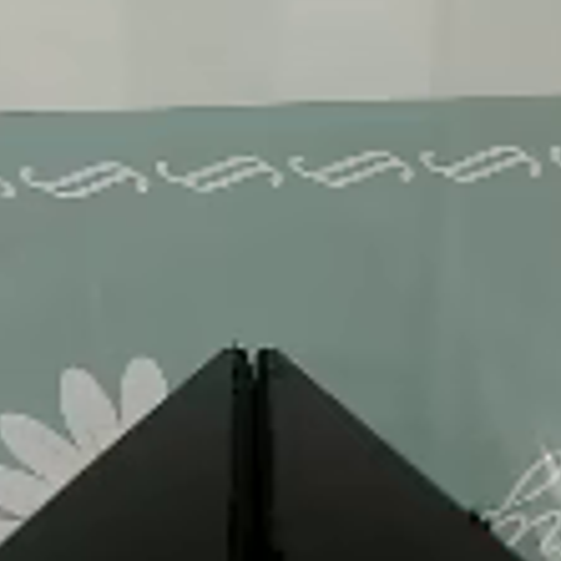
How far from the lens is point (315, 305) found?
33.8 centimetres

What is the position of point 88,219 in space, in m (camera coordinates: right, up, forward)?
(-0.051, 0.016, 0.321)

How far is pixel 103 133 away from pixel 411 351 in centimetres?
10.7

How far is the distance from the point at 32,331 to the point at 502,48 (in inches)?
5.78

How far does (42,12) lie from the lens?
29.7 cm

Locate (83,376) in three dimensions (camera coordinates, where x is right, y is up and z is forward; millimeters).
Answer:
(-55, -27, 340)

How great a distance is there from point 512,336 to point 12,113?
0.15 meters

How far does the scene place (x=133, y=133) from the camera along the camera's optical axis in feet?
1.02

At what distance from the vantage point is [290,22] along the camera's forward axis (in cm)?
30.4

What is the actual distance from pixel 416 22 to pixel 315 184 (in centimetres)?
5.0

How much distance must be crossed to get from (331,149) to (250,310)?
0.168 feet

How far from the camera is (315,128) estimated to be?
0.32 metres

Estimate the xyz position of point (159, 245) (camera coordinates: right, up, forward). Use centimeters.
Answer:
(-3.3, 1.0, 32.6)

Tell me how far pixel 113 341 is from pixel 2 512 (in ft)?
0.21

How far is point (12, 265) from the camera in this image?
32.4 cm

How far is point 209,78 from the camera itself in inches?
12.13

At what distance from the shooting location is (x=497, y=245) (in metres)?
0.34

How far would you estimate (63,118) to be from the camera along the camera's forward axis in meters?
0.31
